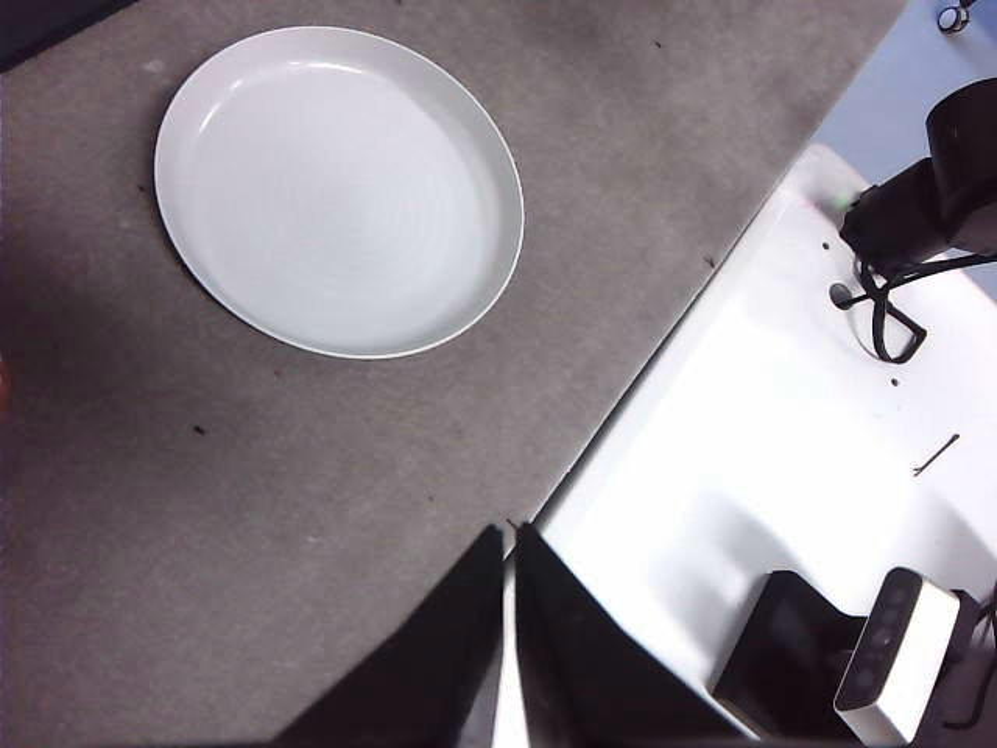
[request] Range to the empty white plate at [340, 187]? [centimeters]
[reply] 38.0
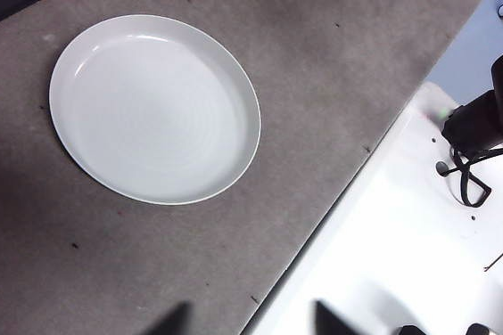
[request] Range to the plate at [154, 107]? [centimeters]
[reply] 37.8
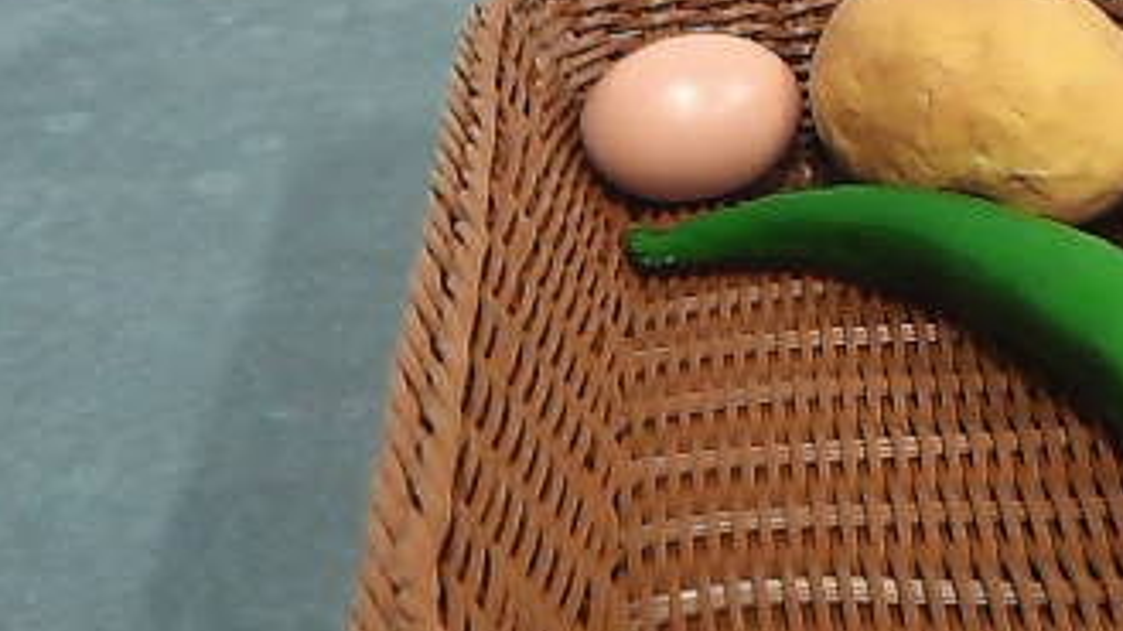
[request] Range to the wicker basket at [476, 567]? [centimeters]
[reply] 24.0
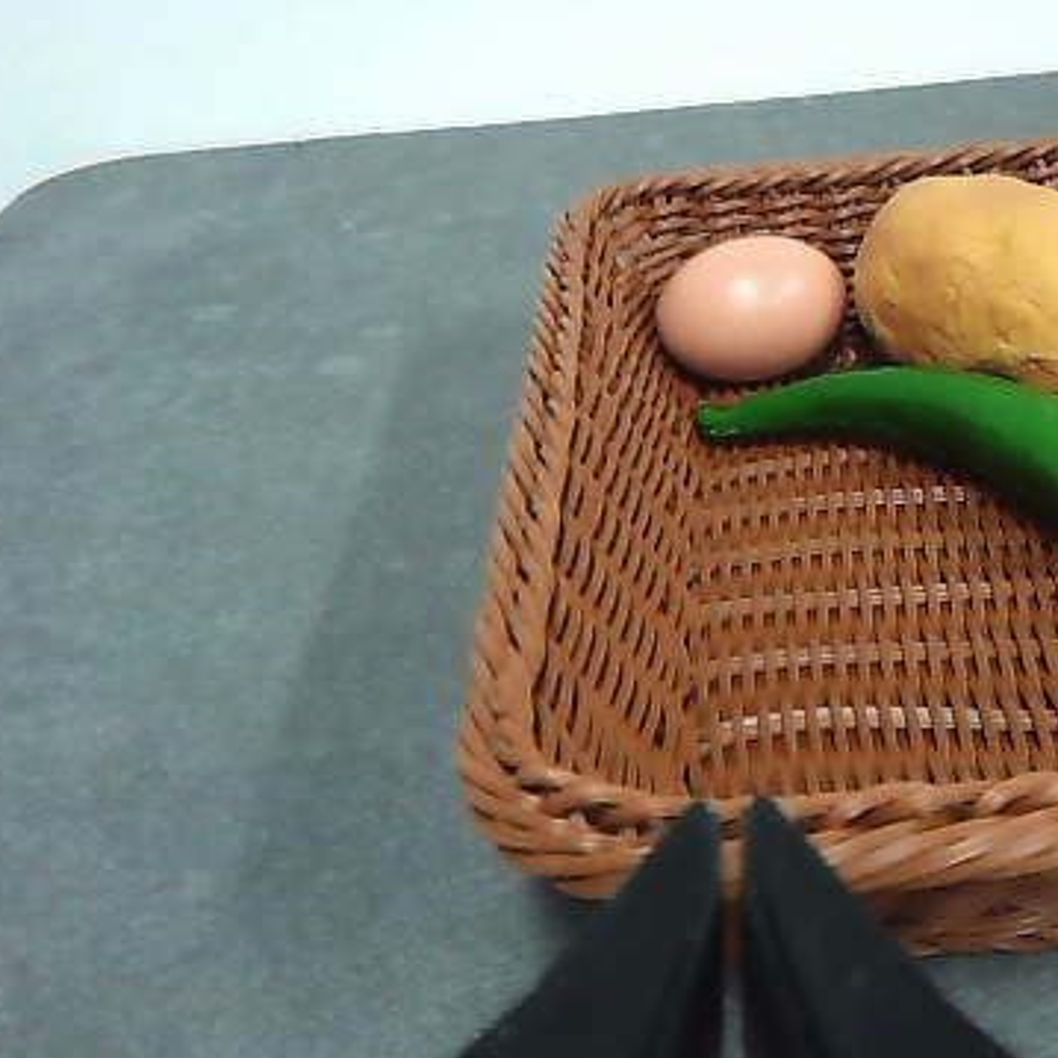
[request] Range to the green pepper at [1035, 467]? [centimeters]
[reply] 32.5
